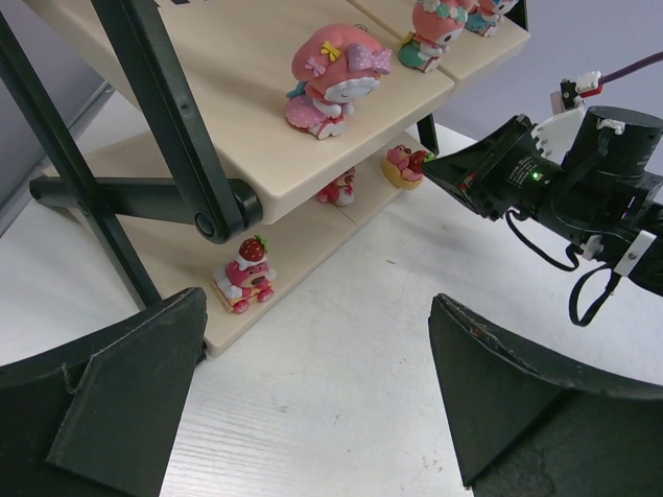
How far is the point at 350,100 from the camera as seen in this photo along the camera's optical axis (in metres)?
0.20

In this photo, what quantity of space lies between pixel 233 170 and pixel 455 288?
1.327ft

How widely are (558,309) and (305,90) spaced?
536 millimetres

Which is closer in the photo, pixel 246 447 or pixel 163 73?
pixel 163 73

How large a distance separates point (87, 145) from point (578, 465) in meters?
0.52

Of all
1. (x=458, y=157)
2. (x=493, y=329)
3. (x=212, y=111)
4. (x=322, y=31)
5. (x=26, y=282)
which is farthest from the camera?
(x=458, y=157)

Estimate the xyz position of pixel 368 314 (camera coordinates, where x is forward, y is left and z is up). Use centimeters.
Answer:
(46.0, -4.1, -7.4)

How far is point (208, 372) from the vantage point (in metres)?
0.36

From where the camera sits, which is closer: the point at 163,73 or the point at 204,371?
the point at 163,73

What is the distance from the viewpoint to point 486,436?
0.10 metres

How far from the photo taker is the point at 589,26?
0.64m

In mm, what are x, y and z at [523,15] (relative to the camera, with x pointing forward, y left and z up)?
(483, -227, 275)

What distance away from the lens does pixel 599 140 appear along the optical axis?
12.54 inches

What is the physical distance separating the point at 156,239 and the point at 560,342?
51.9 centimetres

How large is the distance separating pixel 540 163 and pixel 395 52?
0.18m

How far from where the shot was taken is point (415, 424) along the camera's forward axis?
0.41 meters

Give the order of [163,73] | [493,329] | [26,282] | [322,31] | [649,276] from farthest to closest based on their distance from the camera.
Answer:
[26,282] → [649,276] → [322,31] → [163,73] → [493,329]

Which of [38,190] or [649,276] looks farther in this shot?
[38,190]

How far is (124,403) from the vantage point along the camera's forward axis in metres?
0.09

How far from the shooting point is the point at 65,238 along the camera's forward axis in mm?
382

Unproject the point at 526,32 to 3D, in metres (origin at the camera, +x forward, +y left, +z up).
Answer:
(0.468, -0.223, 0.247)

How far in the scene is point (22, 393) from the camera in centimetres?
6.1

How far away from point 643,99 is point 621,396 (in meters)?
0.86
